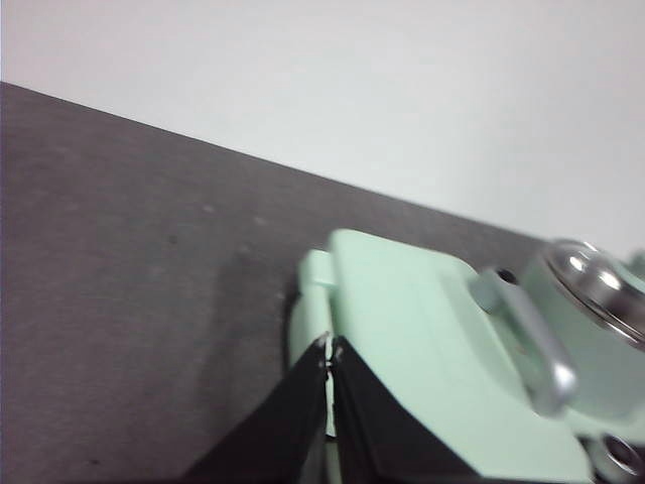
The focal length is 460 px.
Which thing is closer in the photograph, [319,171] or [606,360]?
[606,360]

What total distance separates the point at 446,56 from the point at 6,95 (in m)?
0.61

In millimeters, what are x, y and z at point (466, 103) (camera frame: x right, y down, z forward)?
(216, -221, 728)

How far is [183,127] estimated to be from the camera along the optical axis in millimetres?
693

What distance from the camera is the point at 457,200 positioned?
83.1cm

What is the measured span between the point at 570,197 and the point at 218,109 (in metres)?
0.65

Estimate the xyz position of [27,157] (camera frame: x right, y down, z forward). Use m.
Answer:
(-0.332, -0.093, 0.505)

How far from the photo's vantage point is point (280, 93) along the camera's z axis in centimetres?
68.2

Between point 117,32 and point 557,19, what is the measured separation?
24.34 inches

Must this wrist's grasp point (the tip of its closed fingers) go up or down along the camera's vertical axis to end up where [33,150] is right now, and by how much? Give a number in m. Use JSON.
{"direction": "up", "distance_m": 0.133}

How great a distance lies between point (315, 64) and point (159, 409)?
519 mm

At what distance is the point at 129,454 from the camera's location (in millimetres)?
290

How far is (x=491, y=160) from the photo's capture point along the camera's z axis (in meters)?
0.79

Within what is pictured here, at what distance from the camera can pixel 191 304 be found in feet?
1.36

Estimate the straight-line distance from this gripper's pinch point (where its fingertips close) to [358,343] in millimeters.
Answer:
203

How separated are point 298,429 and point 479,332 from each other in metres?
0.33

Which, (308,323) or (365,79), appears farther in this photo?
(365,79)

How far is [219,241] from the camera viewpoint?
19.94 inches

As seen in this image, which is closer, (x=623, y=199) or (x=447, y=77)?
(x=447, y=77)

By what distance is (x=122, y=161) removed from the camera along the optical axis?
0.57m

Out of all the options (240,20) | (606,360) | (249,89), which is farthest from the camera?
(249,89)

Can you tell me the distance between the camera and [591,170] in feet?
2.73

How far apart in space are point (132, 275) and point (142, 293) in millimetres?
25

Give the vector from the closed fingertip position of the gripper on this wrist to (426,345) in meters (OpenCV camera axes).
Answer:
(0.072, 0.047, 0.220)

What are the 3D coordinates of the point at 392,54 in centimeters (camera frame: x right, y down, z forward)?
(9.1, -27.4, 67.1)

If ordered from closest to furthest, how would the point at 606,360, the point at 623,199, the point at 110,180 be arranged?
the point at 606,360, the point at 110,180, the point at 623,199

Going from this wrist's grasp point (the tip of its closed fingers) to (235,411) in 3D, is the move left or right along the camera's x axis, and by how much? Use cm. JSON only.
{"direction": "left", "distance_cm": 7.1}
